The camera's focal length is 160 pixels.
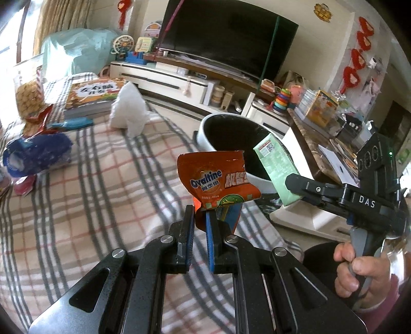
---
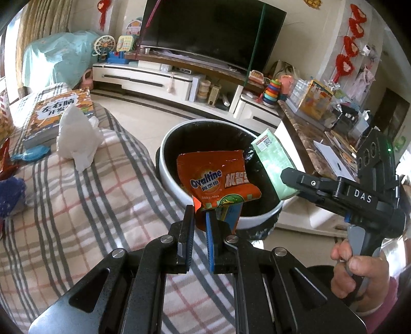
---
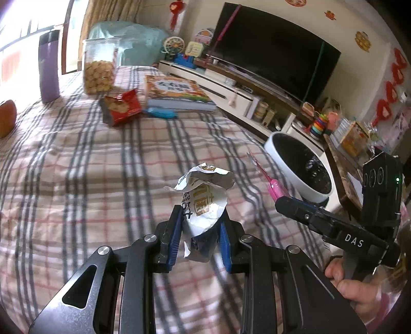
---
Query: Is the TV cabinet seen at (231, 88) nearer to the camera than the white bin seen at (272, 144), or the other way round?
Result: white bin
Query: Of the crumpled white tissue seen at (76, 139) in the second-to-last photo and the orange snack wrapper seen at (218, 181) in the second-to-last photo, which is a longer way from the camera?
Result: crumpled white tissue
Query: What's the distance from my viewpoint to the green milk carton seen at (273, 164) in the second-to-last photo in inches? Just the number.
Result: 6.6
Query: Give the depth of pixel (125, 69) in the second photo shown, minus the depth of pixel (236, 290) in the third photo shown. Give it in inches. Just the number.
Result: 40.2
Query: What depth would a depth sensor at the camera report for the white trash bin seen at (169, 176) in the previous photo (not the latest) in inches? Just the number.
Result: 6.9
